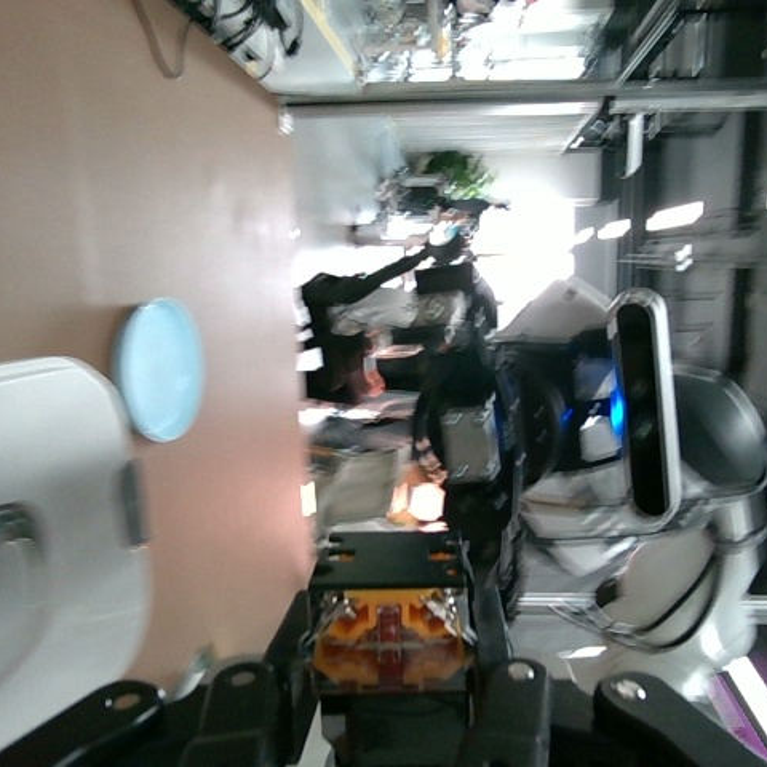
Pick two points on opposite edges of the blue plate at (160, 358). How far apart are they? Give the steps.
Physical size ≈ 18.2 cm
Opposite edges: (158, 299), (158, 441)
Apparent size = 441 - 299 = 142 px
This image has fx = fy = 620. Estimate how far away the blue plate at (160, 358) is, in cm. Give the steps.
Distance from the camera = focal length × physical size / apparent size = 620 × 18.2 / 142 = 79.5 cm
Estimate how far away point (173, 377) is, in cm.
82.9
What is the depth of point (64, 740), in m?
0.097
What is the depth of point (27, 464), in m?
0.367
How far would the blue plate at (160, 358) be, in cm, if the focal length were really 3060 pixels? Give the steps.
Distance from the camera = focal length × physical size / apparent size = 3060 × 18.2 / 142 = 392.2 cm
